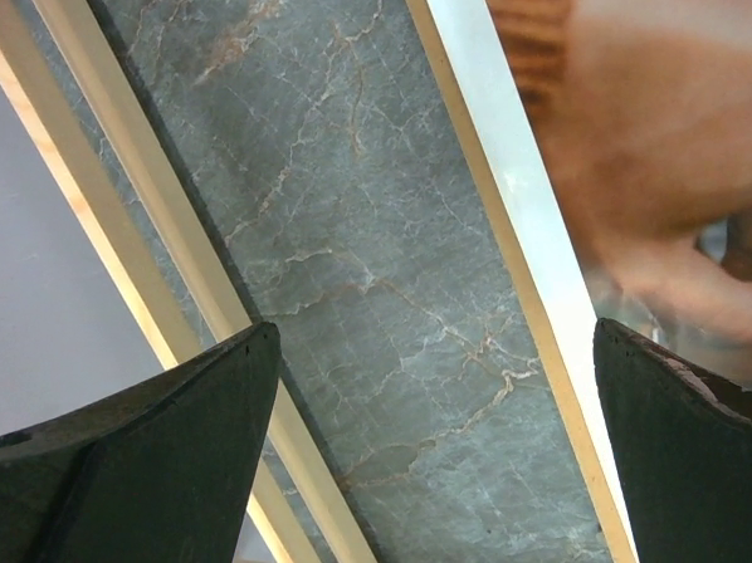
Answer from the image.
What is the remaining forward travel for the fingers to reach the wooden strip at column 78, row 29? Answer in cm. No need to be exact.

12

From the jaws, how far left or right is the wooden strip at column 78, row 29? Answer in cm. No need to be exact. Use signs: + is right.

-14

